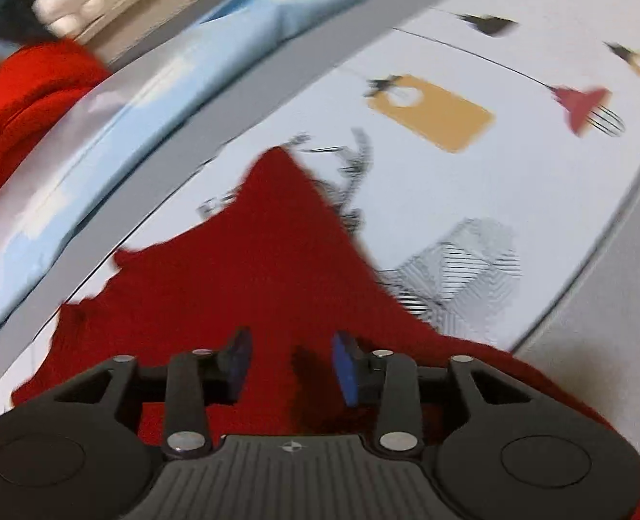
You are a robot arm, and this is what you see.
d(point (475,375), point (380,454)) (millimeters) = 41
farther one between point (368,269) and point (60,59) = point (60,59)
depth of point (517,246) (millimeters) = 208
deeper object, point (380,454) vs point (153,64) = point (153,64)
